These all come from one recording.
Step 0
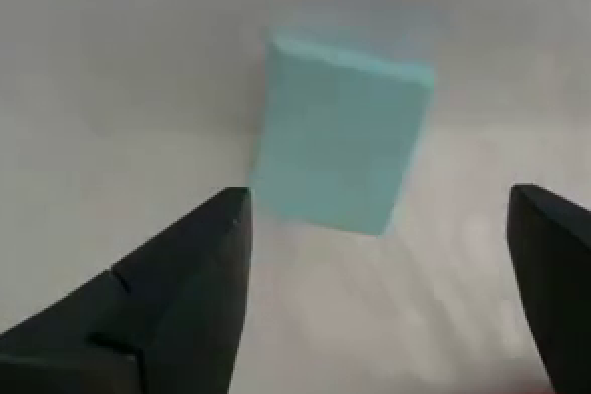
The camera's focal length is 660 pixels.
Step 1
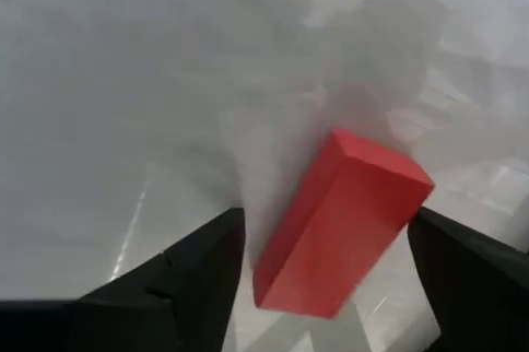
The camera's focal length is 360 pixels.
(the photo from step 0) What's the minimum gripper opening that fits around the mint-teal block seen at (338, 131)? About 30 millimeters.
